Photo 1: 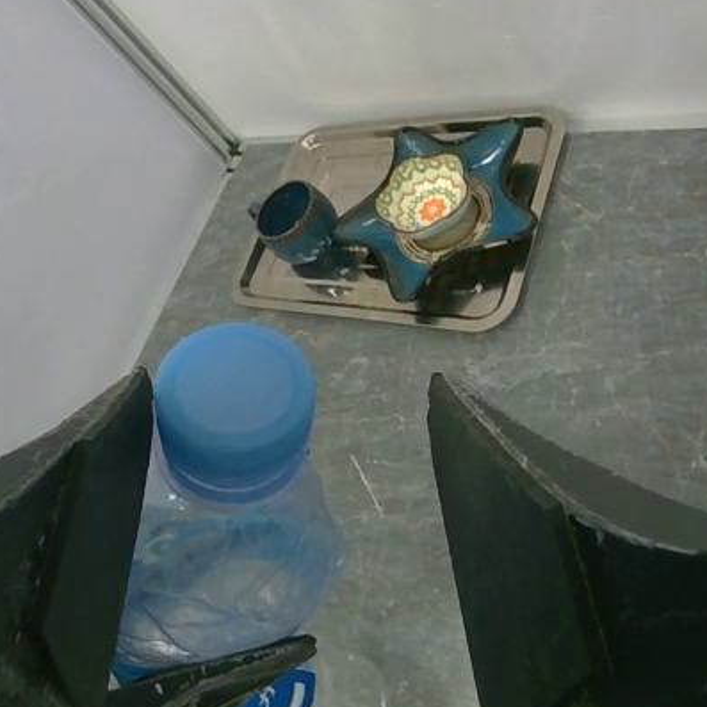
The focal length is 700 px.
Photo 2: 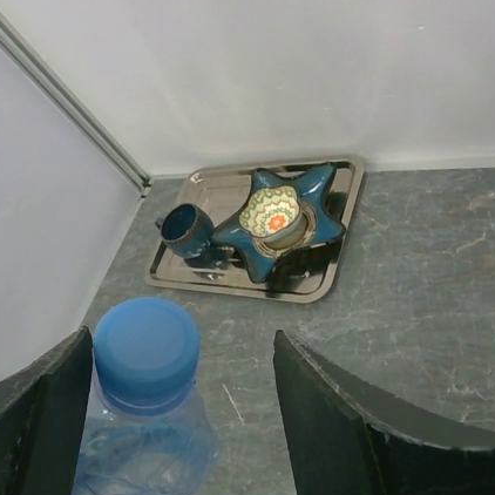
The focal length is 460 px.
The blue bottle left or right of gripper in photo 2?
left

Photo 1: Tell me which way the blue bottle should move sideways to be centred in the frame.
right

